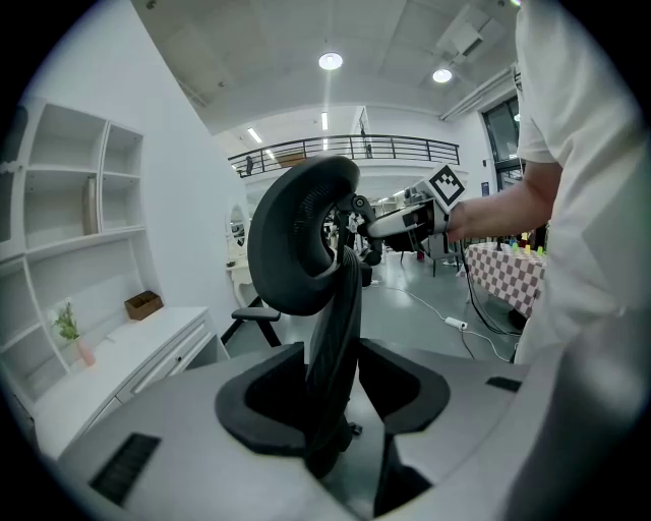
Looking at the surface at (401, 271) and the surface at (210, 249), the camera sits closer to the surface at (210, 249).
Taking depth into account, the surface at (401, 271) and the surface at (210, 249) are 11.0 feet apart.
In the real scene, the surface at (390, 133) and the surface at (219, 261) are separated by 18.6 feet, point to point.
Of the two, the surface at (204, 172) and the surface at (390, 133), the one nearest the camera is the surface at (204, 172).
The surface at (219, 261) is at a depth of 5.3 feet.
The segment joining the surface at (204, 172) and the surface at (423, 319) has a length of 9.8 feet.
From the lens, the surface at (423, 319) is about 5.0 feet away.
Measured from the camera, the surface at (456, 309) is 5.0 feet away.
